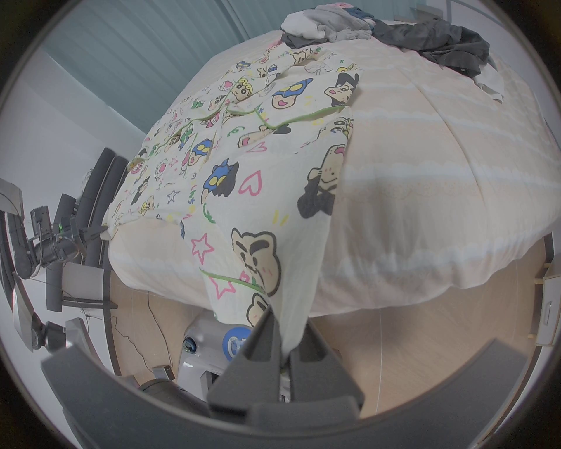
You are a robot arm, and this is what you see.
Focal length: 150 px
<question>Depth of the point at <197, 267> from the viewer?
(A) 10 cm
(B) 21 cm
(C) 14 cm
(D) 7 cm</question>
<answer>C</answer>
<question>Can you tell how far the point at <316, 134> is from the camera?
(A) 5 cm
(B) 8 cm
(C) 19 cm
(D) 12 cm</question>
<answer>D</answer>
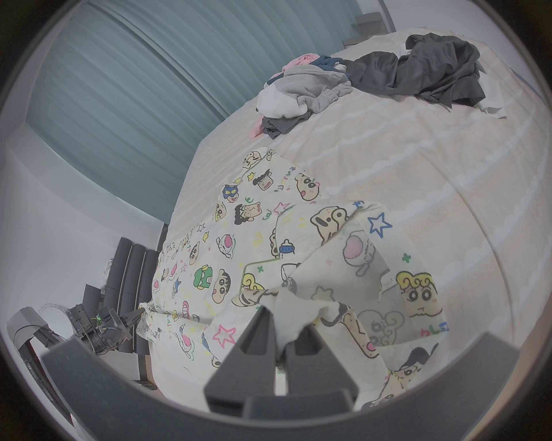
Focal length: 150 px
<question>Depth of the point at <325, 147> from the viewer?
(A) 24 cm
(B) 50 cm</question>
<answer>A</answer>
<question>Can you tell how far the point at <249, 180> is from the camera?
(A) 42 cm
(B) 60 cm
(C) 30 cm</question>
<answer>C</answer>
